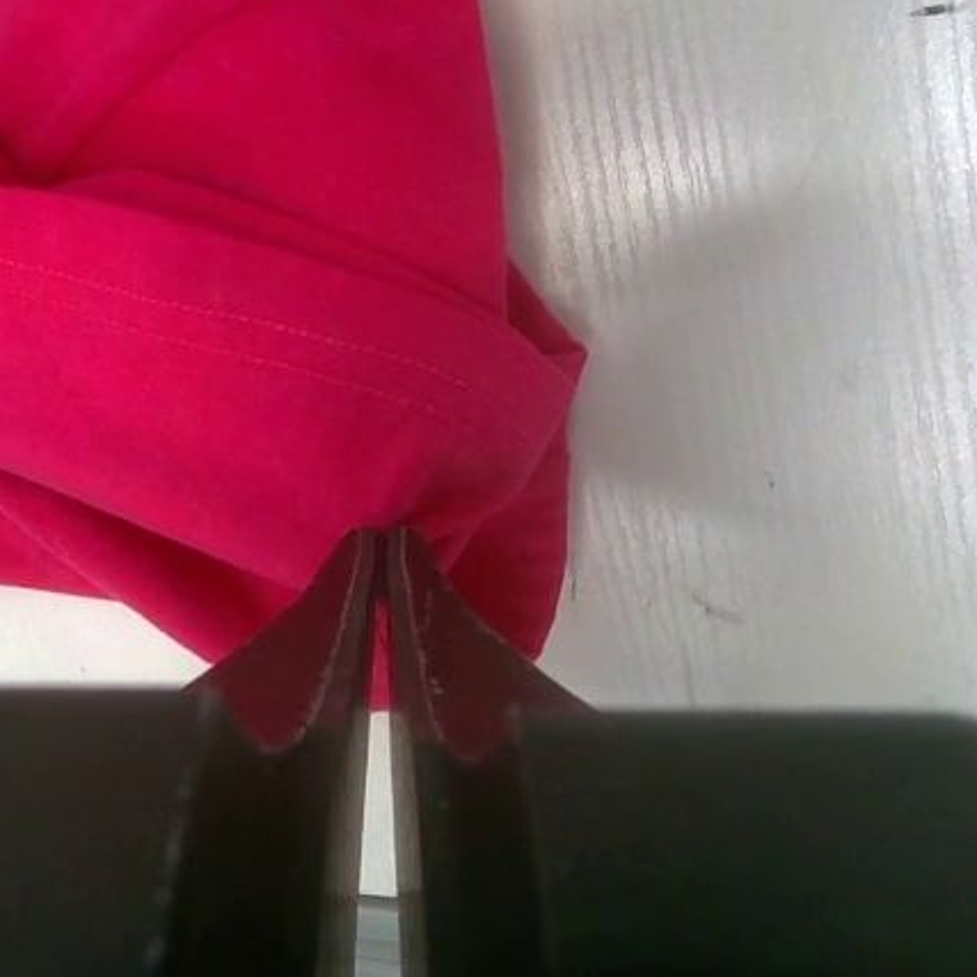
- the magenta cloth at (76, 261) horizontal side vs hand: left
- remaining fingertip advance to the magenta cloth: 6.0cm
